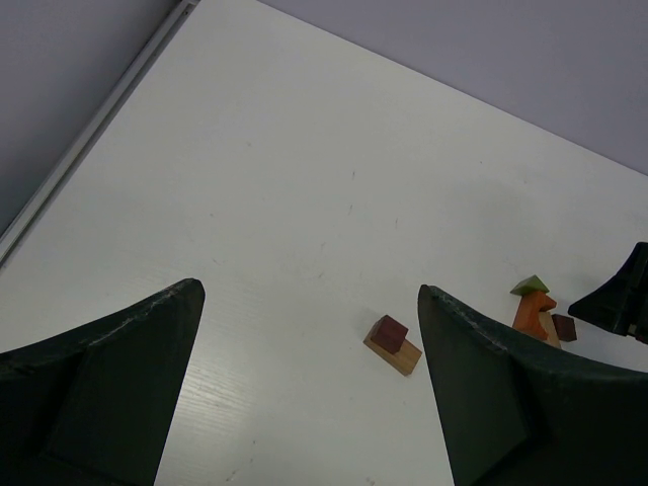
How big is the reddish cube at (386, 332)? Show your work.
Actual span ≈ 3.4 cm
Opposite edges: (374, 324), (402, 343)
Span in pixels = √((402 − 374)² + (343 − 324)²) = 34 px
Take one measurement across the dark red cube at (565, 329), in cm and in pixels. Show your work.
Actual span ≈ 3.4 cm
Opposite edges: (561, 315), (569, 341)
Span in pixels = √((569 − 561)² + (341 − 315)²) = 27 px
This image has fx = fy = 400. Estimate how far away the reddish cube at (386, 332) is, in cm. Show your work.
Distance = focal length × actual span / span in pixels = 400 × 3.4 / 34 = 40.0 cm
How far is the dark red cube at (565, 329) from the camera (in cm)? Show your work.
Distance = focal length × actual span / span in pixels = 400 × 3.4 / 27 = 50.4 cm
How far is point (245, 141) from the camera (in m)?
0.501
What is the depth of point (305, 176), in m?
0.505
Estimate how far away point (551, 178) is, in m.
0.650
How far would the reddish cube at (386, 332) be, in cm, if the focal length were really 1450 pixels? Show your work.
Distance = focal length × actual span / span in pixels = 1450 × 3.4 / 34 = 145.0 cm
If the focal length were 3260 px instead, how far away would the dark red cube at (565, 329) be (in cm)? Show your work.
Distance = focal length × actual span / span in pixels = 3260 × 3.4 / 27 = 410.5 cm
